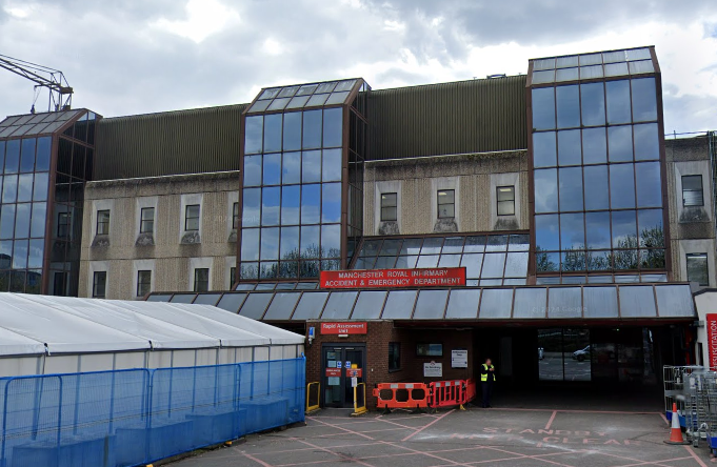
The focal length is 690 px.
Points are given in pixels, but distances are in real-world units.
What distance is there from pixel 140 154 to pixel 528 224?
71.4ft

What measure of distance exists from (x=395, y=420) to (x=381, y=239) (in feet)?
41.9

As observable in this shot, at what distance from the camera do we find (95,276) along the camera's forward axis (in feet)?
125

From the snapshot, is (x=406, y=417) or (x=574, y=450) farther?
(x=406, y=417)

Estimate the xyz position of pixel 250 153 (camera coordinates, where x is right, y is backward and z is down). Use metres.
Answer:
(-5.38, -34.28, -4.00)

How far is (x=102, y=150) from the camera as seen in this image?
40.0 m

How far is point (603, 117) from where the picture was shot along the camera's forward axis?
98.5 ft

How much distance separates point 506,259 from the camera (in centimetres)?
3011

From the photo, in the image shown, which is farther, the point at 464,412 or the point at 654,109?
the point at 654,109

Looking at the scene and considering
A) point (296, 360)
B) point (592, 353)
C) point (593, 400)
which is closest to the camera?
point (296, 360)

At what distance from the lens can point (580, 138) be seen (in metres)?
30.1

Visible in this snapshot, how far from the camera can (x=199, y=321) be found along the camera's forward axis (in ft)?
70.4

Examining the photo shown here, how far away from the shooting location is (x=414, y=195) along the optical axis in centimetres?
3378

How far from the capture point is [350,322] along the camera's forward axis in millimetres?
24922

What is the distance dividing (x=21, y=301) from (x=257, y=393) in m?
6.44

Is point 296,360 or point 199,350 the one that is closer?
point 199,350

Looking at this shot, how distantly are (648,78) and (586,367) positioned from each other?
1427cm

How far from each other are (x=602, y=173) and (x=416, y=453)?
1802 cm

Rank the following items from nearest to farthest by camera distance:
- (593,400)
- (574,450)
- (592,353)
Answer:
(574,450), (593,400), (592,353)

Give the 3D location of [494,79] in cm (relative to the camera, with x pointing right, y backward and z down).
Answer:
(676, -3438, -767)

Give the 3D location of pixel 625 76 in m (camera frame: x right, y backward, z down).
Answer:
(11.58, -29.92, -6.81)

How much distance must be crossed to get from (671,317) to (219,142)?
24.7 m

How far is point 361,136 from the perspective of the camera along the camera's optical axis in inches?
1367
